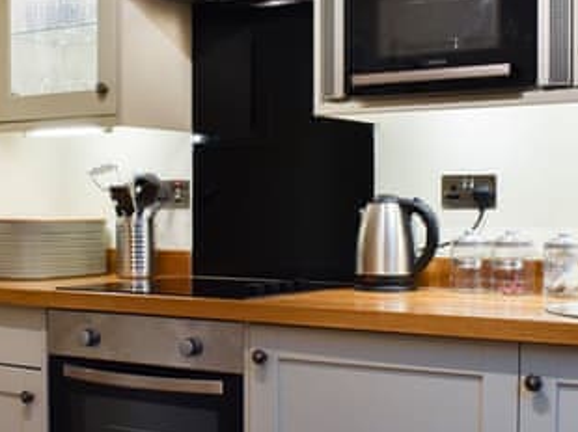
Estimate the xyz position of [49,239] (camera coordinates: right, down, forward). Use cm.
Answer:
(-71, 7, 282)

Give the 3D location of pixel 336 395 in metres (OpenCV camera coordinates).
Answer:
(0.10, 0.38, 2.02)

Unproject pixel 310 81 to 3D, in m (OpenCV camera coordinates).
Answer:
(0.06, -0.37, 2.67)

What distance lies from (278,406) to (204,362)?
210 mm

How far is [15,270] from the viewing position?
9.12 feet

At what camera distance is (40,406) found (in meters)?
2.48

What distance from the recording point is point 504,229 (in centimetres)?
249

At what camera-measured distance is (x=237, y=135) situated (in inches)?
110

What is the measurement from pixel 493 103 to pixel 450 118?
387 mm

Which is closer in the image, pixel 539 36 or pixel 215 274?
pixel 539 36

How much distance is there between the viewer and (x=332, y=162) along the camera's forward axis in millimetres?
2632

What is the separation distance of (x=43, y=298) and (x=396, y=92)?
1.03 meters

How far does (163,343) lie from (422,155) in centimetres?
87

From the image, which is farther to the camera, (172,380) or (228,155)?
(228,155)

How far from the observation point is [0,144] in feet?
9.85

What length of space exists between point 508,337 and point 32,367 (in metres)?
1.29

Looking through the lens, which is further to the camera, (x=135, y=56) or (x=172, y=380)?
(x=135, y=56)

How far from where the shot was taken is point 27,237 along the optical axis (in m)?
2.78

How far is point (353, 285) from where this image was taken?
2.56 metres

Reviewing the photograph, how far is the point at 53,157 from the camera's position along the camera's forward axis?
3203 millimetres

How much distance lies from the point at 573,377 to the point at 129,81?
151 cm
